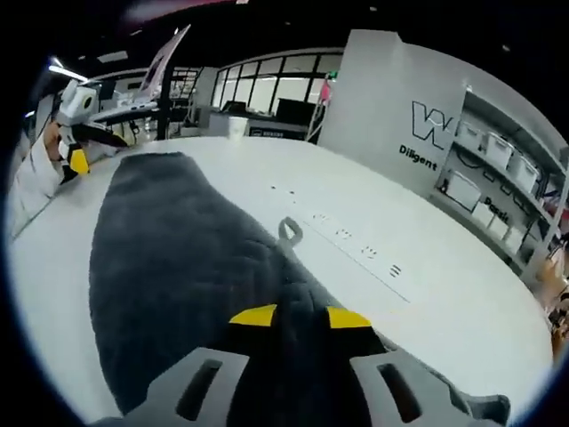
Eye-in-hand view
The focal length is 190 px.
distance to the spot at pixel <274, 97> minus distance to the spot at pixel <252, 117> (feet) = 5.4
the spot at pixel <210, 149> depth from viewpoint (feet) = 1.5
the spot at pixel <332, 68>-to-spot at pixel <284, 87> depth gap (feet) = 2.7
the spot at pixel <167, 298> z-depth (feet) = 0.3
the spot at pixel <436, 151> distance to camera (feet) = 5.4
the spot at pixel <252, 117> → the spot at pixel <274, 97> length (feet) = 7.6
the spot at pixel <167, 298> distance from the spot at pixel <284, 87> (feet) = 14.8
